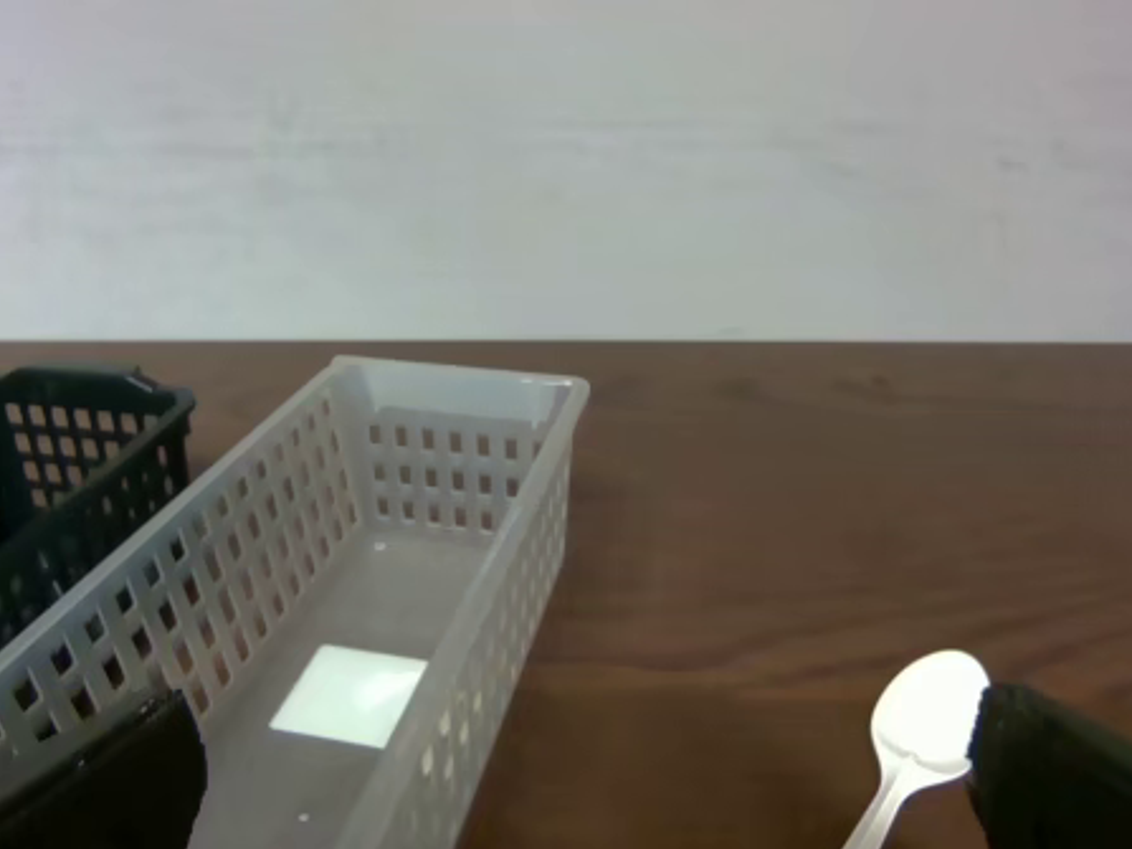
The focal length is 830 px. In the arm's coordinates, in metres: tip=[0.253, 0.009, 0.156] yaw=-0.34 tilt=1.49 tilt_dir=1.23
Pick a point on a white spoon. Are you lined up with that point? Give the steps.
White spoon: pixel (923, 718)
Going straight down, the gripper lands: below the picture
Offset right in the picture ≈ 0.125 m
Offset up in the picture ≈ 0.153 m
Picture right, in the arm's axes = (cos(yaw), sin(yaw)) = (cos(-0.34), sin(-0.34)) = (0.943, -0.333)
Picture up, in the arm's axes = (-sin(yaw), cos(yaw)) = (0.333, 0.943)
Move = offset right · picture right + offset up · picture up = 0.125 · (0.943, -0.333) + 0.153 · (0.333, 0.943) = (0.169, 0.103) m
Target = tip + move = (0.253, 0.009) + (0.169, 0.103) = (0.422, 0.112) m
Length of the move = √(0.169² + 0.103²) = 0.198 m
Lined up (within 0.02 m)? 0.198 ≥ 0.02, so no
